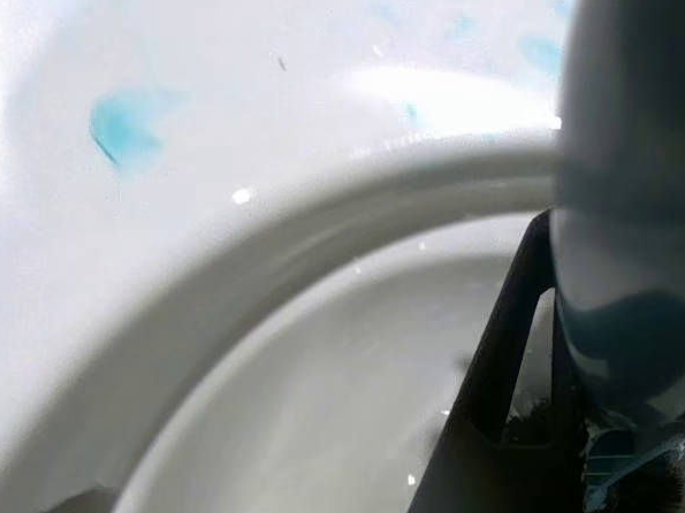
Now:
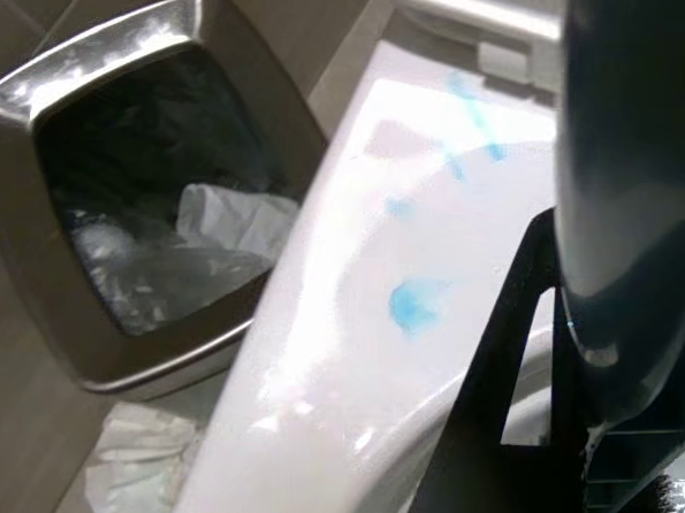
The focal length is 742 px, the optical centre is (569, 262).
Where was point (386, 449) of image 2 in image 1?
[82, 339]
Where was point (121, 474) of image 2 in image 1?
out of view
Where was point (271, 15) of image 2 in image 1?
out of view
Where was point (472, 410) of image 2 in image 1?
on the gripper
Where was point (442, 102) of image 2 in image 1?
out of view
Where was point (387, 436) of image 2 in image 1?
[84, 321]
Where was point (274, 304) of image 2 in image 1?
out of view
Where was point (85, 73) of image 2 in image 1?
out of view
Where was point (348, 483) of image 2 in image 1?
[24, 389]
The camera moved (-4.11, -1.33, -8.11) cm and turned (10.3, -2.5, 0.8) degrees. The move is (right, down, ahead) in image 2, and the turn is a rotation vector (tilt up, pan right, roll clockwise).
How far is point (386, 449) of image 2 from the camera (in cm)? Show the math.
In image 1: (82, 339)
Lens distortion: too large to triangulate
Estimated depth ≈ 24.4 cm
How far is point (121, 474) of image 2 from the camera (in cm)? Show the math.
In image 1: out of view, so can't triangulate
Estimated depth ≈ 64.5 cm
